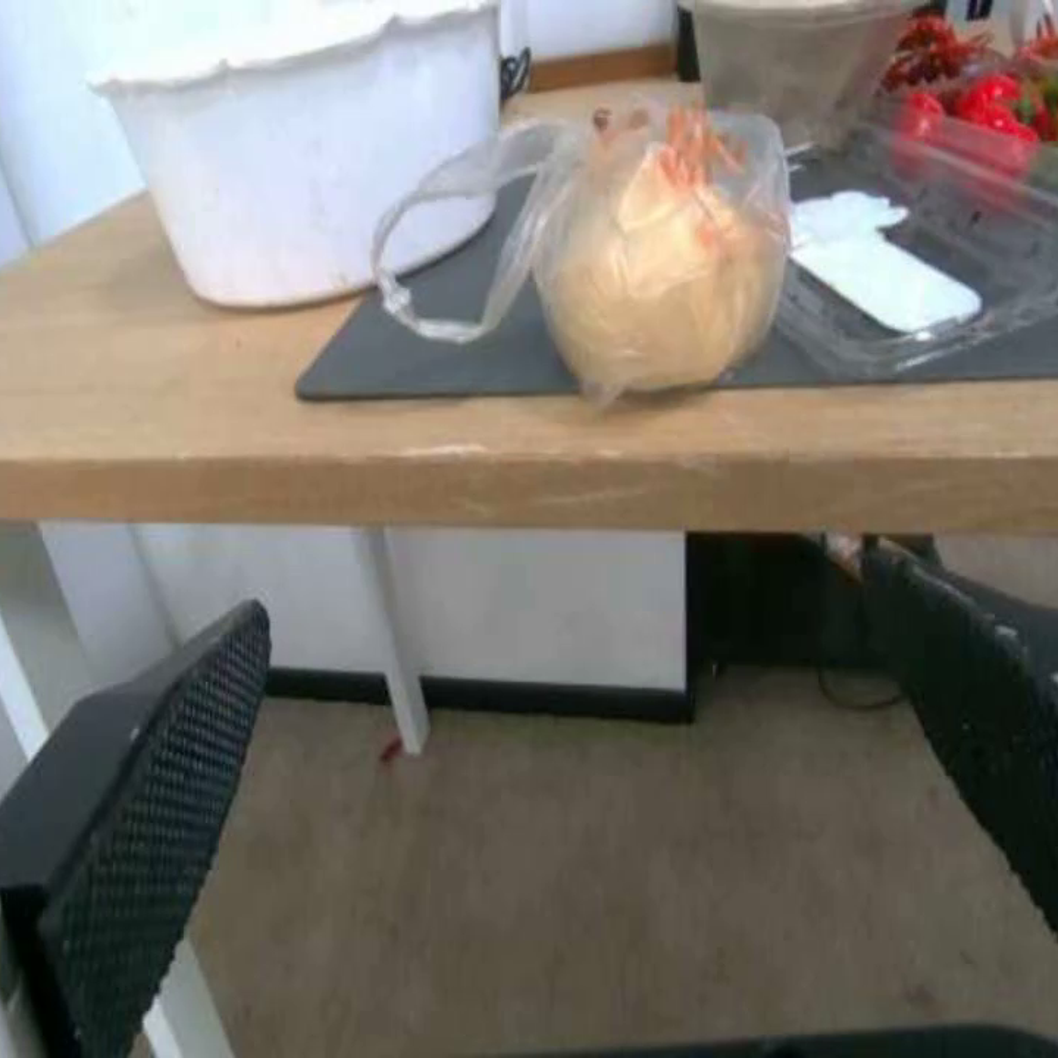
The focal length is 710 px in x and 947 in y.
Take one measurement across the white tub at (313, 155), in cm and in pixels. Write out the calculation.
Real span ≈ 18.5 cm
Opposite edges: (154, 202), (499, 101)
Span in pixels = √((499 - 154)² + (202 - 101)²) = 359 px
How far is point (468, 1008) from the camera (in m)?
0.83
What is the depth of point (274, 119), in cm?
31.7
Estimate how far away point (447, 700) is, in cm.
116.8
